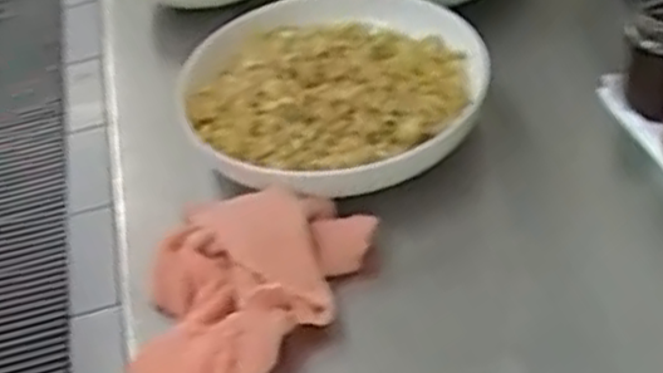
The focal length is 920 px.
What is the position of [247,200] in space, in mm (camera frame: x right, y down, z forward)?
(-57, 10, 628)

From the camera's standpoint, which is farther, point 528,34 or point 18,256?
point 18,256

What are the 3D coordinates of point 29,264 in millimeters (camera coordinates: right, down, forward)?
(-690, 179, 2137)

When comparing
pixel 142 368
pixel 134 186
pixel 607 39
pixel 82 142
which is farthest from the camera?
pixel 82 142

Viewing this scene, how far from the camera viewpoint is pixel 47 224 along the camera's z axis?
2144mm

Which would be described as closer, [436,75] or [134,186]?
[436,75]

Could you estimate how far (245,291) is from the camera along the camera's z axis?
0.561 m

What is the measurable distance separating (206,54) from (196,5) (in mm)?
143

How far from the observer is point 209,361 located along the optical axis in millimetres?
540

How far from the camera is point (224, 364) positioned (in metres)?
0.541

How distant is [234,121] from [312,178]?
99mm

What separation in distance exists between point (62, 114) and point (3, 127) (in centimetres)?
15.1

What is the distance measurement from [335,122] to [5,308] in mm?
1648

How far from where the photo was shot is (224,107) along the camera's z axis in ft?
2.256

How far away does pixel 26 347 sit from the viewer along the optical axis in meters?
1.915

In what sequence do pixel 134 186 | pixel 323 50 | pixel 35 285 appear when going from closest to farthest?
pixel 323 50, pixel 134 186, pixel 35 285

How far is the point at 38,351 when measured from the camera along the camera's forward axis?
187.7cm

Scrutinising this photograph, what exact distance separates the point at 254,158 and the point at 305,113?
49 millimetres

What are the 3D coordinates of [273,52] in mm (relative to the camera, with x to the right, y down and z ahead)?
(-43, -99, 682)

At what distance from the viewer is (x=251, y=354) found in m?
0.546

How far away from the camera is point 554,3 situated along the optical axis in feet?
2.765

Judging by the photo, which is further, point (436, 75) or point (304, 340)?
point (436, 75)

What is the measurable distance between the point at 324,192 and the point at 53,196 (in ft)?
5.519
